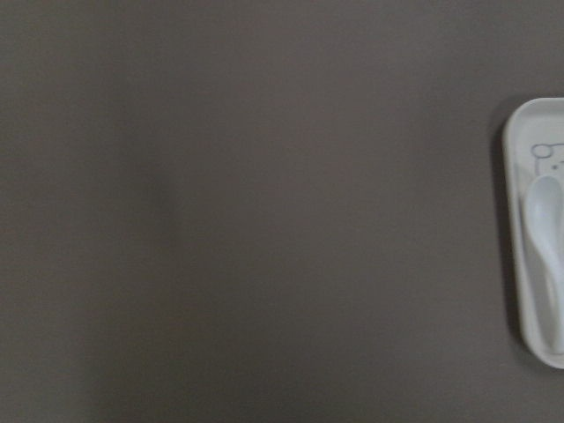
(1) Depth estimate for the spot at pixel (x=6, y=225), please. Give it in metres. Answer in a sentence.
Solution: The camera sees the spot at pixel (x=6, y=225) at a depth of 0.305 metres.
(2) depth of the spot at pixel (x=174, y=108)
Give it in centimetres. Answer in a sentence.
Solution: From the lens, the spot at pixel (x=174, y=108) is about 31.8 centimetres away.
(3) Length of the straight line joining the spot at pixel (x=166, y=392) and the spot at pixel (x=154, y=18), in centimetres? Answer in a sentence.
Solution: From the spot at pixel (x=166, y=392) to the spot at pixel (x=154, y=18) it is 28.8 centimetres.
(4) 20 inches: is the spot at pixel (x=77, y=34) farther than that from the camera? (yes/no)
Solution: no
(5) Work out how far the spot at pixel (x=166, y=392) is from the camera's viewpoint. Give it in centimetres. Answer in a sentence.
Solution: The range from the camera to the spot at pixel (x=166, y=392) is 31.2 centimetres.
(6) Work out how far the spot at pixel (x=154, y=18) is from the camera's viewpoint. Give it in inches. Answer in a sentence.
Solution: The z-distance from the camera to the spot at pixel (x=154, y=18) is 12.5 inches.
